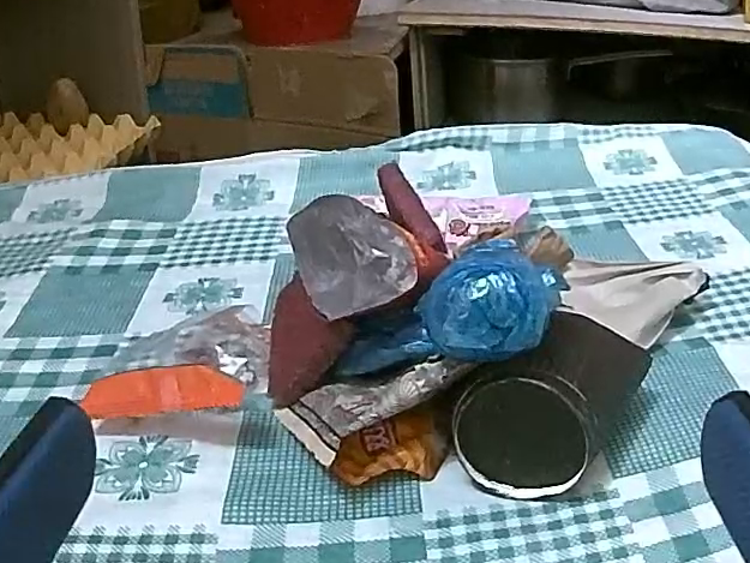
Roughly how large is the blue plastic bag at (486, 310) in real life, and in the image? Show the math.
Actual size ≈ 4.3 cm
Endpoints: (452, 358), (525, 257)
Apparent size = sqrt((525 - 452)^2 + (358 - 257)^2) = 125 px
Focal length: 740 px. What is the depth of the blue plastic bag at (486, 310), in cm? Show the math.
Distance from the camera = focal length * actual size / apparent size = 740 * 4.3 / 125 = 25.5 cm
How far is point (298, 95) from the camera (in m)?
0.919
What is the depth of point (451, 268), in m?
0.257
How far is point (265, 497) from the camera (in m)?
0.281
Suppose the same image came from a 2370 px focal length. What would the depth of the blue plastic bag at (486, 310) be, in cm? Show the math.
Distance from the camera = focal length * actual size / apparent size = 2370 * 4.3 / 125 = 81.5 cm
